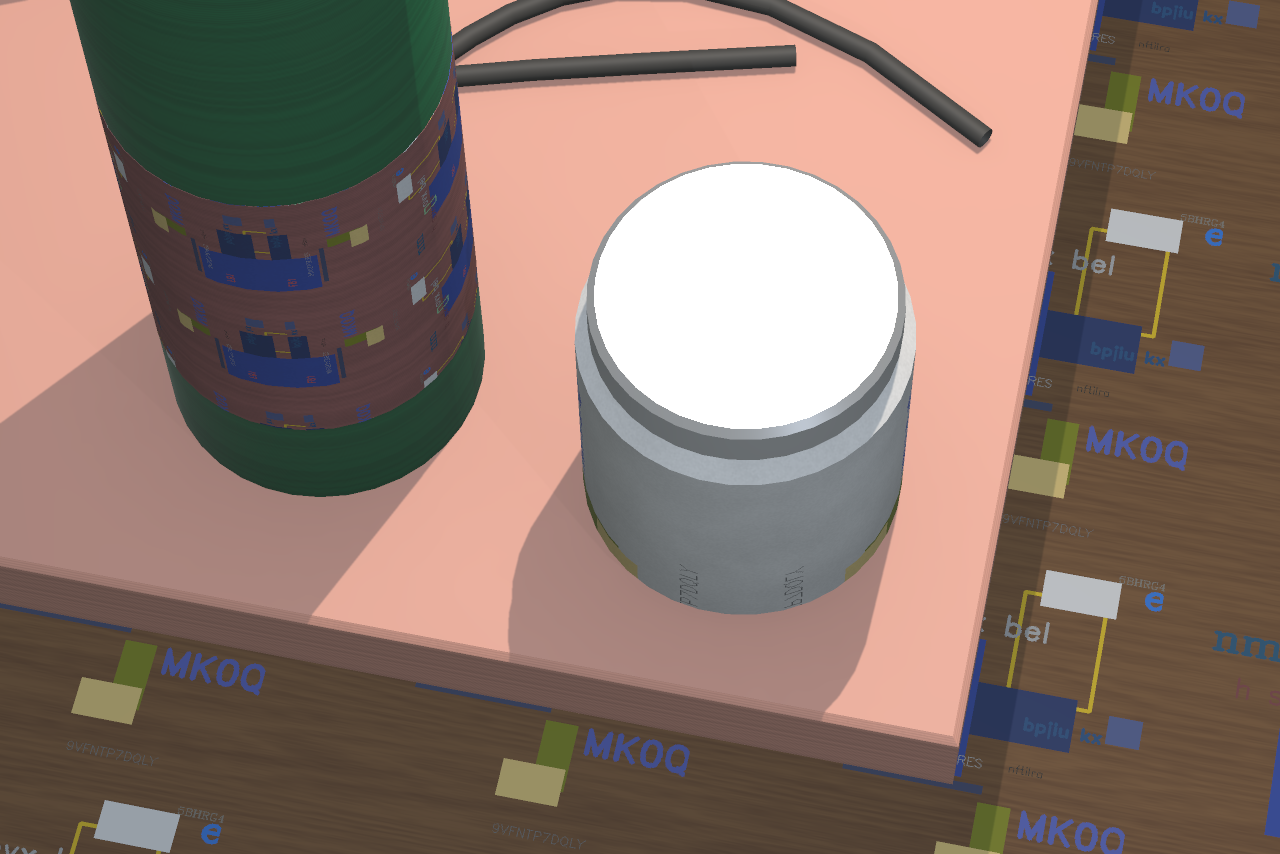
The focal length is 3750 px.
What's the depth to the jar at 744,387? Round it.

0.93 m

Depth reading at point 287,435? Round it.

1.00 m

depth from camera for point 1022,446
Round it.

1.81 m

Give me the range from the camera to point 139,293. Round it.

1.06 m

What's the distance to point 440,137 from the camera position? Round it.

0.92 m

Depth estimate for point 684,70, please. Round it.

1.09 m

